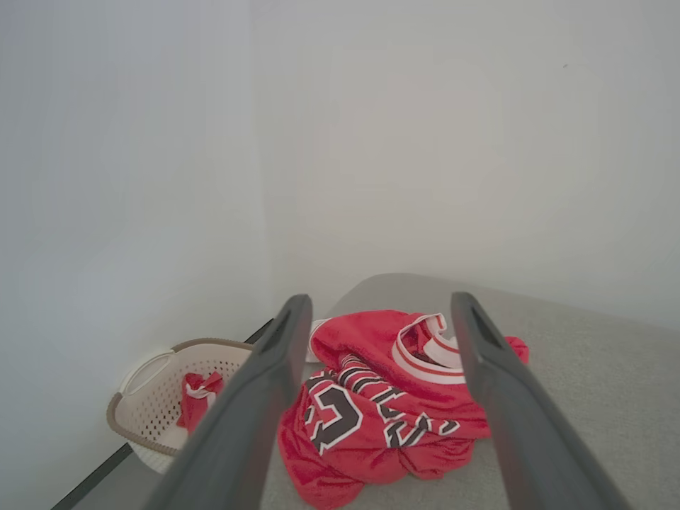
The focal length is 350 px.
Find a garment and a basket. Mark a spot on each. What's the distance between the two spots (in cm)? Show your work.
Garment: pixel (380, 396), depth ~ 25.9 cm
Basket: pixel (153, 396), depth ~ 59.4 cm
Gap across the image ~ 43.1 cm
Depth gap = 59.4 - 25.9 = 33.5 cm
Total distance = sqrt(gap across the image**2 + depth gap**2) = sqrt(43.1**2 + 33.5**2) = 54.6 cm
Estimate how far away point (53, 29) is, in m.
0.375
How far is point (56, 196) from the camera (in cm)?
41.7
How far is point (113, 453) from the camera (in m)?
0.551
